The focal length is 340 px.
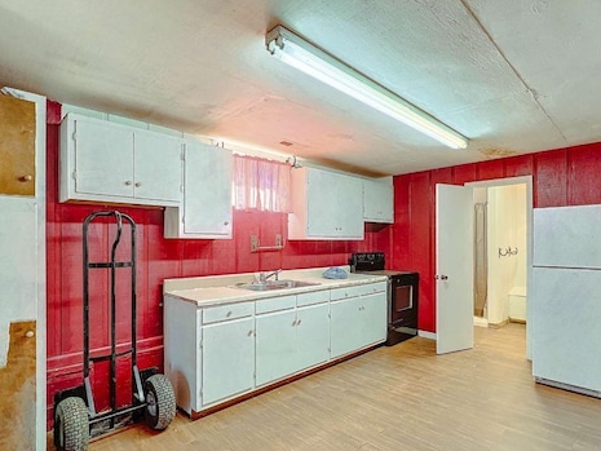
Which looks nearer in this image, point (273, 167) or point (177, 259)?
point (177, 259)

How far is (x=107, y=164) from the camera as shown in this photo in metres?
2.57

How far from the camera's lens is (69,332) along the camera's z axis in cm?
265

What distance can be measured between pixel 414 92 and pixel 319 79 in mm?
764

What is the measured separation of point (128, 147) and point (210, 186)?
2.40 ft

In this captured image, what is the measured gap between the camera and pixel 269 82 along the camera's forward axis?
7.61 feet

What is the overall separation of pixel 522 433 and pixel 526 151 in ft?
10.2

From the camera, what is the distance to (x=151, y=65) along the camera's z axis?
2.12 metres

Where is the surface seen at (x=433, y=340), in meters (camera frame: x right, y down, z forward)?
(1.93, 1.68, 4.83)

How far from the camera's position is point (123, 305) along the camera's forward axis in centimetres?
292

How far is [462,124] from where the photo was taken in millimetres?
3151

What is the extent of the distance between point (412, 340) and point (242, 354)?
2949 millimetres

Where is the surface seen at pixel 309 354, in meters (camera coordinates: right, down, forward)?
(0.10, 1.35, 3.47)

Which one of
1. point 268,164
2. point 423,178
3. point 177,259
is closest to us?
point 177,259

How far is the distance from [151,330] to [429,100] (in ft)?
10.0

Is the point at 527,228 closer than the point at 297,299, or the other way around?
the point at 297,299

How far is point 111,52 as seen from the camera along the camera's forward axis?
1.97 metres

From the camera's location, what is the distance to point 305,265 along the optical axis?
449cm

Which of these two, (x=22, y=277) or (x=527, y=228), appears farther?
(x=527, y=228)

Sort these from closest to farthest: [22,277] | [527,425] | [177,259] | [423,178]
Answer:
[22,277]
[527,425]
[177,259]
[423,178]

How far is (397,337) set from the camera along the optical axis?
4696 millimetres

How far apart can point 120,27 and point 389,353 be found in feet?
13.7

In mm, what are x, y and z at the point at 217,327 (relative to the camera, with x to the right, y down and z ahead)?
(-675, 842, 2739)
